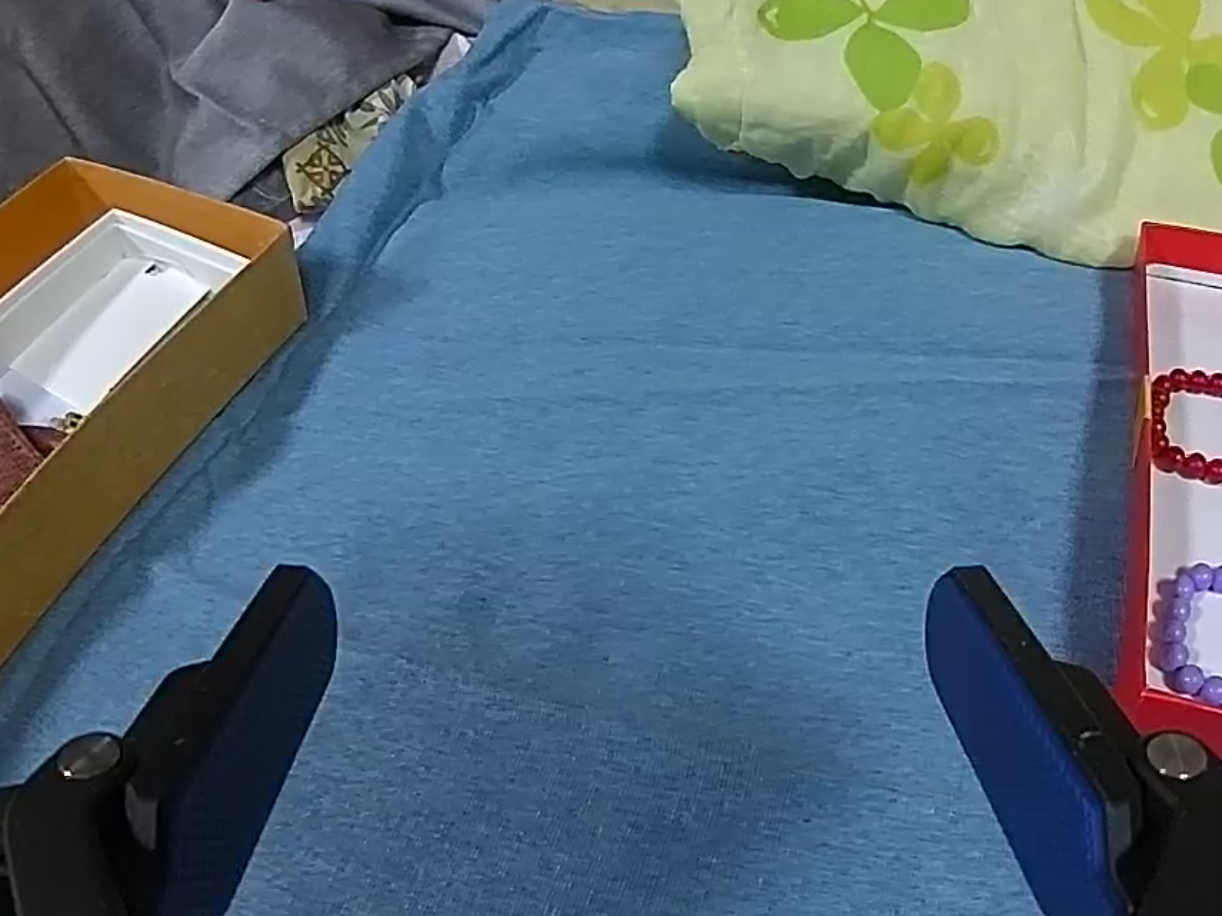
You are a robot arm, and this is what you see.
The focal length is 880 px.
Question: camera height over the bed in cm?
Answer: The camera is at 24.0 centimetres.

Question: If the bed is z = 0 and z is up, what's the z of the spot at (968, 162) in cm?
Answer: Its height is 4.1 centimetres.

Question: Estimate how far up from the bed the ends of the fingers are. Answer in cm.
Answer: The drop is 13.3 centimetres.

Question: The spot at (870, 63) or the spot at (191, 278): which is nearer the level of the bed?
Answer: It's the spot at (191, 278).

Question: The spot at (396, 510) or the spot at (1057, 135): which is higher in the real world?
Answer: The spot at (1057, 135) is higher.

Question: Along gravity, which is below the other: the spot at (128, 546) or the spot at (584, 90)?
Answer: The spot at (128, 546) is lower.

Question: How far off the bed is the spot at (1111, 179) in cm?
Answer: Its height is 3.6 centimetres.

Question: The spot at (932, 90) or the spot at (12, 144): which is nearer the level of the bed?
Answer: It's the spot at (932, 90).

